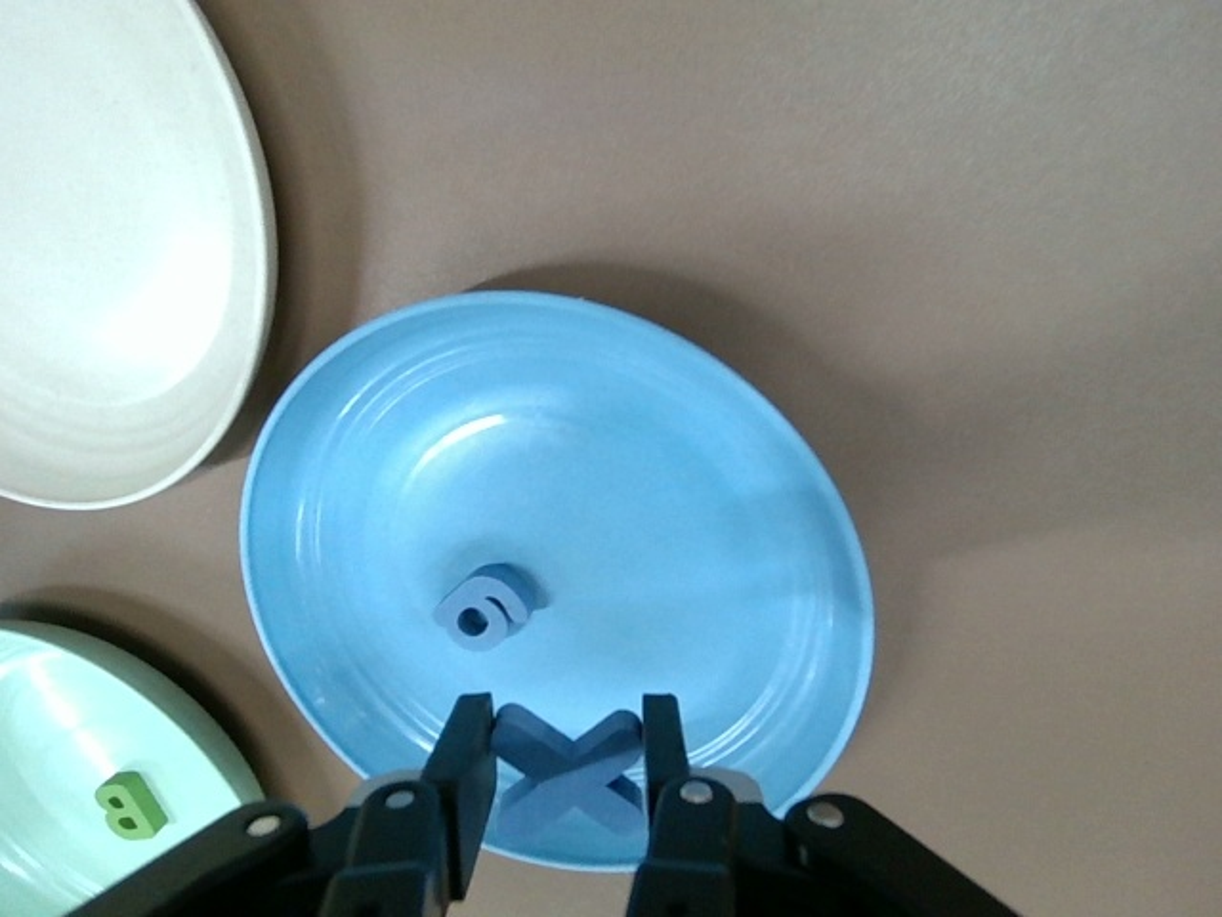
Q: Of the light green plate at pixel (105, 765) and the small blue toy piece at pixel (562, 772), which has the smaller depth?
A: The small blue toy piece.
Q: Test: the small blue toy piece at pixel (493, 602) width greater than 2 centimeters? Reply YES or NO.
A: YES.
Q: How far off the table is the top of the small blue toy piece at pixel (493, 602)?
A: 1.6 centimeters.
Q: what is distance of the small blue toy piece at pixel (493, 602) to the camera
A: 24.0 centimeters.
